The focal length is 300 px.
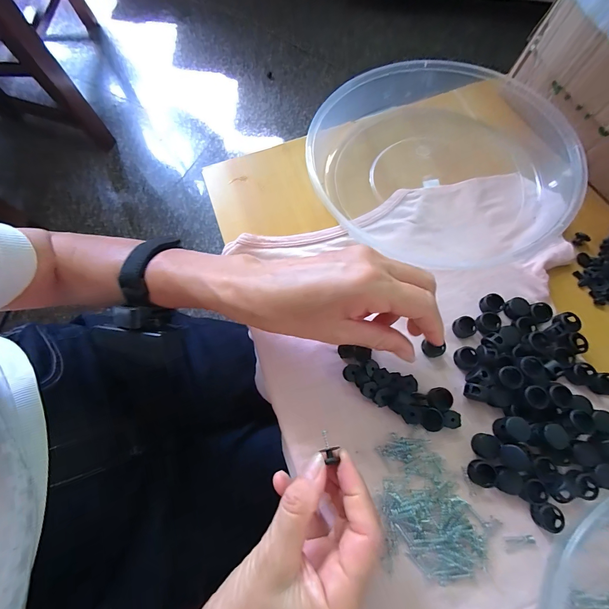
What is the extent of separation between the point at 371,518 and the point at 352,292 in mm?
132

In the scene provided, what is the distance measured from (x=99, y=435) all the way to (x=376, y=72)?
1.514 ft

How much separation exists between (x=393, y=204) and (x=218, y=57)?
1.200 metres

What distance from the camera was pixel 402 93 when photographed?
33.1 centimetres

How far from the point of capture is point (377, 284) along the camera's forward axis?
0.168 m

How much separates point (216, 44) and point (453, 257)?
138.2cm

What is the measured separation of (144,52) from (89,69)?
0.214m

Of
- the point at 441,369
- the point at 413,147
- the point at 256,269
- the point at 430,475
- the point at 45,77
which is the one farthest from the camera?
the point at 45,77

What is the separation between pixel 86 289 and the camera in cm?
25.7

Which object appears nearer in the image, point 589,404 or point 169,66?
point 589,404

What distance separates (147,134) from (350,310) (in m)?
1.201

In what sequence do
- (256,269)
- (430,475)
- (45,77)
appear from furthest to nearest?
1. (45,77)
2. (430,475)
3. (256,269)

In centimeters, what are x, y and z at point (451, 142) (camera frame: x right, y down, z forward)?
(15.6, -17.2, 31.7)

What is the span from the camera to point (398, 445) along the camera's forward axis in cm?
22.2

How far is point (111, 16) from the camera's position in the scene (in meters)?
1.185

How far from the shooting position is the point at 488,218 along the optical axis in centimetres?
28.3

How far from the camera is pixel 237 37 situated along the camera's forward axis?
3.807 ft

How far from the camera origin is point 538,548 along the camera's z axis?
20.5 centimetres

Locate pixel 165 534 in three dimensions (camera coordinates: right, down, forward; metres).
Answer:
(-0.131, 0.216, 0.281)

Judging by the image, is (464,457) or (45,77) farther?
(45,77)

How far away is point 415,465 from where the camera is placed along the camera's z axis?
8.70 inches

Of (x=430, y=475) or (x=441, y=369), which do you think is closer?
(x=430, y=475)

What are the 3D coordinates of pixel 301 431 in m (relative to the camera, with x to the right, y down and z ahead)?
(-0.002, 0.099, 0.233)
